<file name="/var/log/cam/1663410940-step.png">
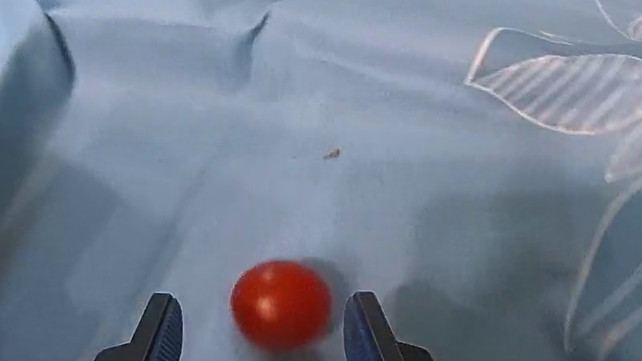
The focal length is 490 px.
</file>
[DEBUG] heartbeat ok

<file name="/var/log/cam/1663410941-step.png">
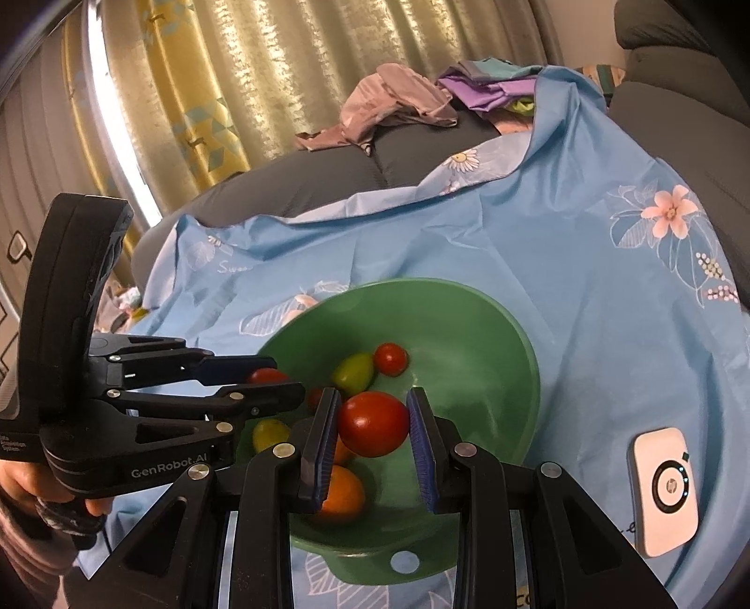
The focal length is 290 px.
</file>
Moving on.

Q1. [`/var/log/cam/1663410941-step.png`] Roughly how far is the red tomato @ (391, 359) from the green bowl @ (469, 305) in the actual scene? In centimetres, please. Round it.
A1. Going straight from the red tomato @ (391, 359) to the green bowl @ (469, 305) covers 8 cm.

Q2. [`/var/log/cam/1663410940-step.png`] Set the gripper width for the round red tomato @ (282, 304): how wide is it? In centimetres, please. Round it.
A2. Edge to edge, the round red tomato @ (282, 304) spans 3 cm.

